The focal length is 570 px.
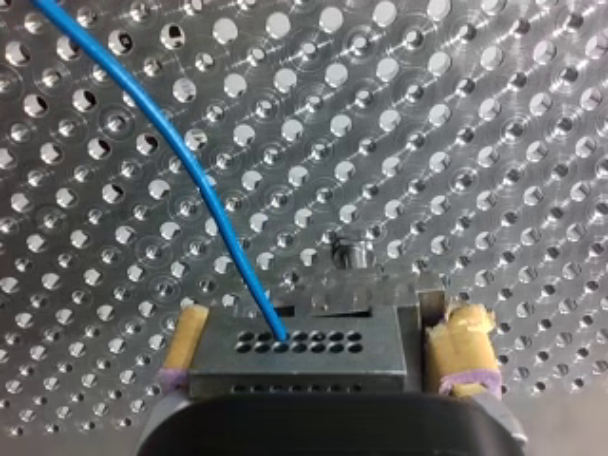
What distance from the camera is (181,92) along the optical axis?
0.23 meters

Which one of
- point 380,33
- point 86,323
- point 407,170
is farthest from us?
point 86,323

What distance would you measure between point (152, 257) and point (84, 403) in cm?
10.0

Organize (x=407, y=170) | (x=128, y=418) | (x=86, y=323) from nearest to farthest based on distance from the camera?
(x=407, y=170) < (x=86, y=323) < (x=128, y=418)

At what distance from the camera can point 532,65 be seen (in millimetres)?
221

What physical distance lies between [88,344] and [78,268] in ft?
0.14

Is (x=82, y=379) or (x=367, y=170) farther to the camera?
(x=82, y=379)

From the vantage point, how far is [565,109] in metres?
0.23

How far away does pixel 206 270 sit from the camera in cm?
26.6

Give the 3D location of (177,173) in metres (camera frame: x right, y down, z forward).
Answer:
(-0.053, -0.023, 0.246)

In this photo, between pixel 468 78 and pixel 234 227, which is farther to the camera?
pixel 234 227

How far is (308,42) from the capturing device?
0.722 feet

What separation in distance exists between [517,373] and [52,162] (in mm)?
243

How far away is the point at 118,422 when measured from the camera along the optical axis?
31.0 centimetres

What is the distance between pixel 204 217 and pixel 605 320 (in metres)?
0.20

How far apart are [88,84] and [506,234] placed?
18.6 centimetres

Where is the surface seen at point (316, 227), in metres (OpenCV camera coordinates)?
(0.006, 0.000, 0.255)

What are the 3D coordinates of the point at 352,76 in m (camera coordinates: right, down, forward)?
(0.019, -0.059, 0.225)

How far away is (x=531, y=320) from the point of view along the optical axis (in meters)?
0.27

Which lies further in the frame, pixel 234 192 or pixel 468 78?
pixel 234 192

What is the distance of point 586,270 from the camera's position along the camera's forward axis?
26.1cm

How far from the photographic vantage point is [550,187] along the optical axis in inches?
9.58

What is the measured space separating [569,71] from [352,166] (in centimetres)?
9.2
